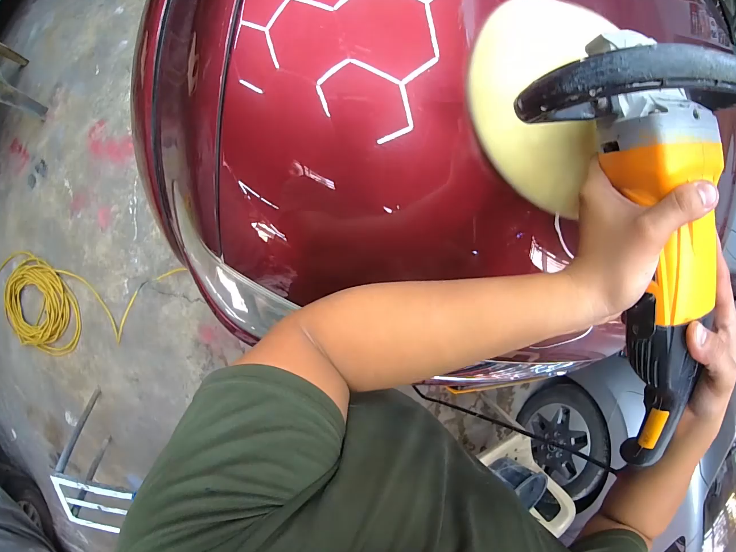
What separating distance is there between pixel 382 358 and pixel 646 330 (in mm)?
208

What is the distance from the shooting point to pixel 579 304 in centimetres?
20.9

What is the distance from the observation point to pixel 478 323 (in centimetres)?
24.2

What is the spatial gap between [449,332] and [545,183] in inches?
6.29

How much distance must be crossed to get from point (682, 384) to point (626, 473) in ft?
0.61

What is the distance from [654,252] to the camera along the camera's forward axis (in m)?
0.16

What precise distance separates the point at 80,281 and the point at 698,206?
5.316 ft

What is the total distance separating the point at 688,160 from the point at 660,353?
14.0 cm

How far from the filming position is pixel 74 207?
39.89 inches

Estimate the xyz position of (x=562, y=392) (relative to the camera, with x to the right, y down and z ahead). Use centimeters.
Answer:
(102.9, 64.3, 160.9)

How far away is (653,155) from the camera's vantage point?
0.15m

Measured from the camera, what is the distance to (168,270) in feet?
3.98

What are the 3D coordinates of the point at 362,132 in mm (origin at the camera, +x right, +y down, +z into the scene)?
(-11, -218, 503)

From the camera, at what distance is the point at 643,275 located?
174 millimetres

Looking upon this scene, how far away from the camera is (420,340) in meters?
0.26

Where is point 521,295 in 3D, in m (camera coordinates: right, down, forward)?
(0.108, 0.015, 0.231)

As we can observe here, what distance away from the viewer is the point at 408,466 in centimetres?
23.5
